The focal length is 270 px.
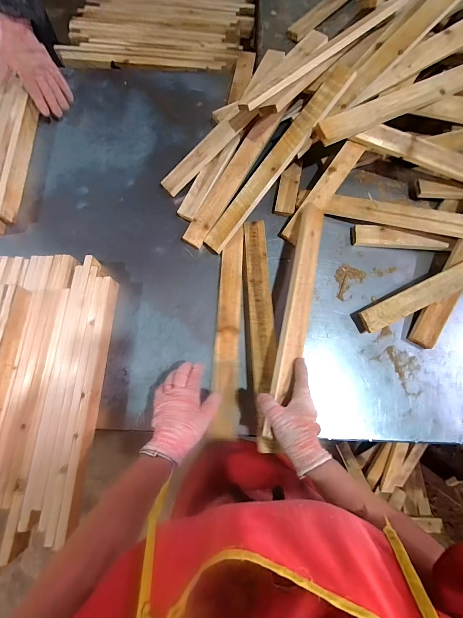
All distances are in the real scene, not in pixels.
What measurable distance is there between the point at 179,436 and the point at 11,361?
1.259 ft

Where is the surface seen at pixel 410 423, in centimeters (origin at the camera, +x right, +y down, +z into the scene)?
(38.3, 24.4, 56.8)

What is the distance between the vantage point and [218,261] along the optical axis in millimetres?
643

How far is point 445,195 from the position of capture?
700 mm

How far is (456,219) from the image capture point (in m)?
0.614

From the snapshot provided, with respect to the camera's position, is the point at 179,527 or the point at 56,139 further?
the point at 56,139

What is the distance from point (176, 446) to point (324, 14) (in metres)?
1.278

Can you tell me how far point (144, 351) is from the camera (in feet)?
1.953

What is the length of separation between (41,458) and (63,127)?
2.785ft

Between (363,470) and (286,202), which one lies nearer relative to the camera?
(286,202)

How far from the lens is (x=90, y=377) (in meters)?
0.537

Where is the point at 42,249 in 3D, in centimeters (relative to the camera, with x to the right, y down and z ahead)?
(-46.7, -14.7, 65.7)

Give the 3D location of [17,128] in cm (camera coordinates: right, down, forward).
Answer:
(-55.2, -46.5, 68.7)

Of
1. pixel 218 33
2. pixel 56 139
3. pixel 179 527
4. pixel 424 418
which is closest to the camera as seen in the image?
pixel 179 527

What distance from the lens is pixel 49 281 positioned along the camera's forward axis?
59.2 cm

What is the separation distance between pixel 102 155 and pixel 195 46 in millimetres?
511

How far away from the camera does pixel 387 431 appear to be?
562mm

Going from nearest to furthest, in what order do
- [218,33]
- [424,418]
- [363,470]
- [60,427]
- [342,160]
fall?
1. [60,427]
2. [424,418]
3. [342,160]
4. [218,33]
5. [363,470]

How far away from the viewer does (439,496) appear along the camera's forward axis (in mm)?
1175

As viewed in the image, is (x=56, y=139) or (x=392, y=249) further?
(x=56, y=139)

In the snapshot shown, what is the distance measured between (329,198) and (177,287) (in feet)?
1.425

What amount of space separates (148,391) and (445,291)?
689 millimetres

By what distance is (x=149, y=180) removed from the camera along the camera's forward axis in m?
0.709
